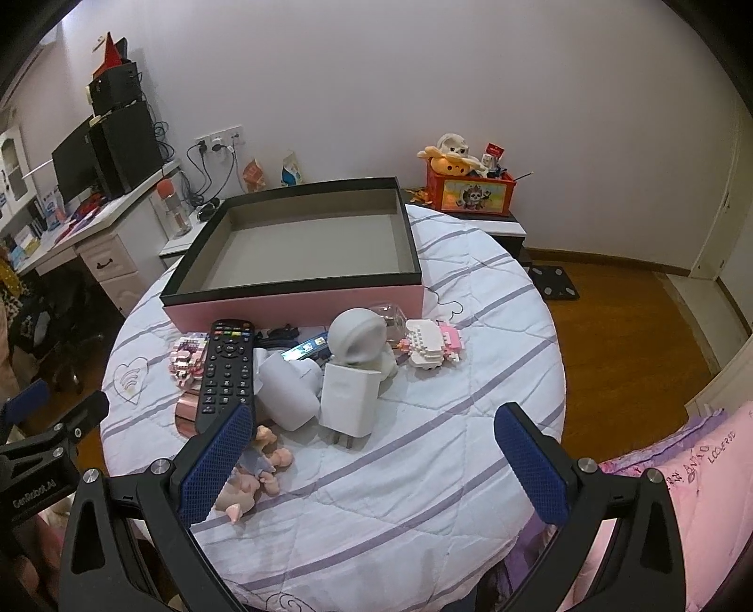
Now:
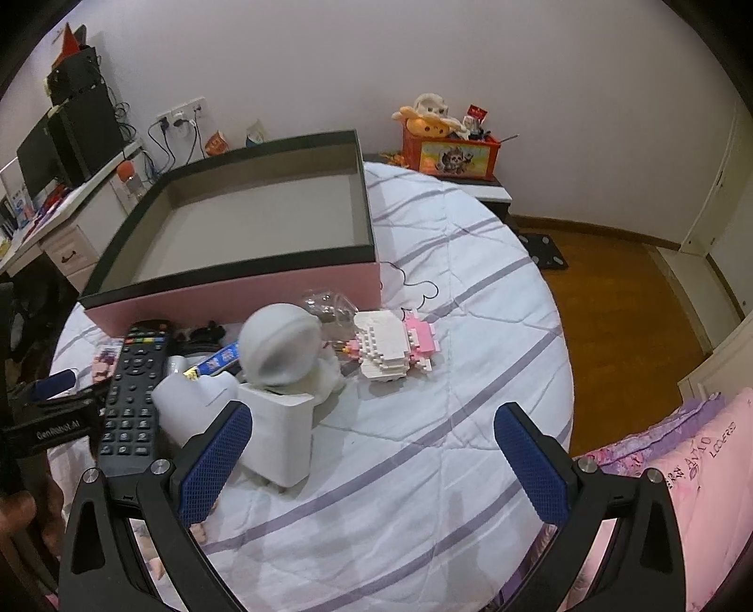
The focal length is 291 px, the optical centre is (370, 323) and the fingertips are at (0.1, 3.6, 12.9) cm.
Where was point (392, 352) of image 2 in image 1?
[433, 346]
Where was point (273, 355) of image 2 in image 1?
[356, 341]
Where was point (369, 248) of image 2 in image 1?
[416, 275]
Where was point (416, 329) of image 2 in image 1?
[448, 332]
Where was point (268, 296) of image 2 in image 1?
[338, 306]
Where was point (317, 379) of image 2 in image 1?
[380, 365]
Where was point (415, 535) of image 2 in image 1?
[447, 479]
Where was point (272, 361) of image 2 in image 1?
[355, 346]
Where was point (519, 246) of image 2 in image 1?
[524, 276]
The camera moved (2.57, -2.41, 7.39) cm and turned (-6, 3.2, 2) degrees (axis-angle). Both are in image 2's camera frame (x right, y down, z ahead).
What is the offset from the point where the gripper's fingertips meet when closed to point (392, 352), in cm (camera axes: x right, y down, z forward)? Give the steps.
In image 1: (433, 346)
Lens distortion: small
Corrected for the turn = (433, 346) rotated by (6, -3.2, -2) degrees = (416, 313)
Disparity in y = 313 - 352 = -39 px
Pixels from centre = 313 - 323 = -10 px
Depth = (focal length · move down - pixels from centre · move ahead) / disparity = (291 · (-2.41) - (-10) · 7.39) / (-39) = (-701.31 - (-73.9)) / (-39) = -627.41 / (-39) = 16.1 cm
Right of the camera = (x - centre x) · depth / focal length = (392 - 370) · 16.1 / 291 = 1.2 cm
Down from the camera = (y - centre y) · depth / focal length = (352 - 323) · 16.1 / 291 = 1.6 cm
From the fingertips = (right, down, depth) - fingertips = (1.2, 1.6, 16.1) - (0.1, 3.6, 12.9) = (1.1, -2.0, 3.2) cm
Between the fingers? no
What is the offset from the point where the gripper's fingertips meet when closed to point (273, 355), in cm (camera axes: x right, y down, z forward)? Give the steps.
In image 1: (356, 341)
Lens distortion: small
Corrected for the turn = (356, 341) rotated by (6, -3.2, -2) degrees = (340, 311)
Disparity in x = 340 - 273 = 67 px
Pixels from centre = 340 - 370 = -30 px
Depth = (focal length · move right - pixels from centre · move ahead) / disparity = (291 · 2.57 - (-30) · 7.39) / 67 = (747.87 - (-221.7)) / 67 = 969.57 / 67 = 14.5 cm
Right of the camera ≈ -5.1 cm
Down from the camera ≈ 1.7 cm
From the fingertips = (right, down, depth) - fingertips = (-5.1, 1.7, 14.5) - (0.1, 3.6, 12.9) = (-5.2, -1.9, 1.6) cm
Between the fingers? no
